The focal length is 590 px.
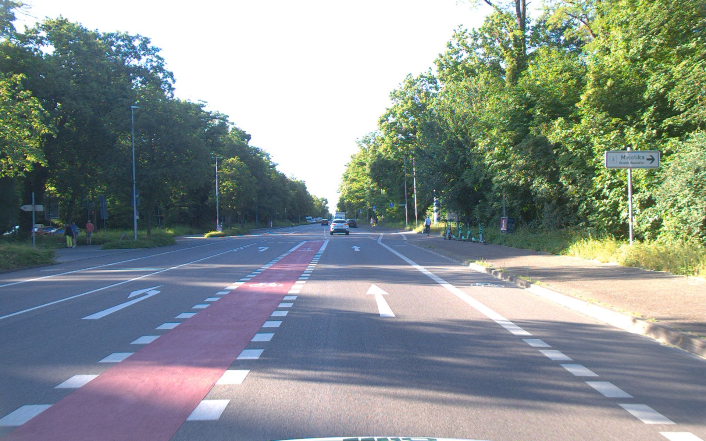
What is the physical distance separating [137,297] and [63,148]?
103ft

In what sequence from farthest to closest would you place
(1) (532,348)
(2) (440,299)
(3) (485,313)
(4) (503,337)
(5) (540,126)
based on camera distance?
(5) (540,126)
(2) (440,299)
(3) (485,313)
(4) (503,337)
(1) (532,348)

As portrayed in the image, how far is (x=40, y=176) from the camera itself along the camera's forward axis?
4170 centimetres

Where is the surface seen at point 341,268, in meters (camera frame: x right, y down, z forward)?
(-0.53, 1.53, 18.64)

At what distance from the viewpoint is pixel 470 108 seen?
43720mm

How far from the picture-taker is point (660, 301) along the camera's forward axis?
1006 cm

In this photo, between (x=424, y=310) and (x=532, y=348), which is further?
(x=424, y=310)

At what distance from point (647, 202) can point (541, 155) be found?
15.9 feet

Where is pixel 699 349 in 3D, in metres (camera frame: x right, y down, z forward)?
(4.22, 1.56, 7.35)

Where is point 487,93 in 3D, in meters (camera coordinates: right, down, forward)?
(8.20, -7.53, 37.95)

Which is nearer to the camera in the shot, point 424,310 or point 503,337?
point 503,337

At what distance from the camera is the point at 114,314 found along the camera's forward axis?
32.2ft

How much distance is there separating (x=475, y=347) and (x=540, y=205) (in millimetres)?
22859

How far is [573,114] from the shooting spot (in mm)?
26144

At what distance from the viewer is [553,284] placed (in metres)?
13.1

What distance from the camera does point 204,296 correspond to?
12063 mm

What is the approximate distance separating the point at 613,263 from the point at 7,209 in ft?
119

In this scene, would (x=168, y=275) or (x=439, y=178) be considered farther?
(x=439, y=178)

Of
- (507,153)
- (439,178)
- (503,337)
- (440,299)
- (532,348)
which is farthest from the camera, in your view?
(439,178)

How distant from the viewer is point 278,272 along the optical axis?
17.2 metres

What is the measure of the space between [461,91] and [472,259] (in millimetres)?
26191

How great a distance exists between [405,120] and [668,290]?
2568 inches

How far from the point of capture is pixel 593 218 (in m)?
22.6
